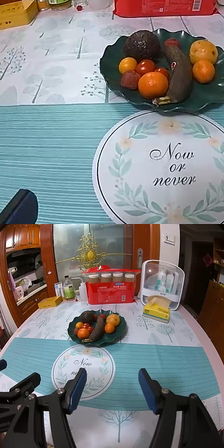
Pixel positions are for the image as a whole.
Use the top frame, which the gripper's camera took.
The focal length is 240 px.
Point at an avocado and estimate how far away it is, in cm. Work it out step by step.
Location: (141, 45)
Endpoints: (123, 47), (160, 45)
Apparent size = sqrt((160 - 123)^2 + (47 - 45)^2) = 37 px
Actual size: about 6.5 cm
Distance from the camera = focal length * actual size / apparent size = 240 * 6.5 / 37 = 42.2 cm
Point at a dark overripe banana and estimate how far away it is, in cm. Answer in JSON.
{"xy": [178, 76], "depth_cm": 36.5}
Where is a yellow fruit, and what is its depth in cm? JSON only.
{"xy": [203, 51], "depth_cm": 39.4}
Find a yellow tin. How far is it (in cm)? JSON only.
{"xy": [6, 16], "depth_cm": 56.2}
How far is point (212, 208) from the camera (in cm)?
26.0
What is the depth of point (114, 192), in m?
0.275
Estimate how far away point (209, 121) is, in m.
0.348
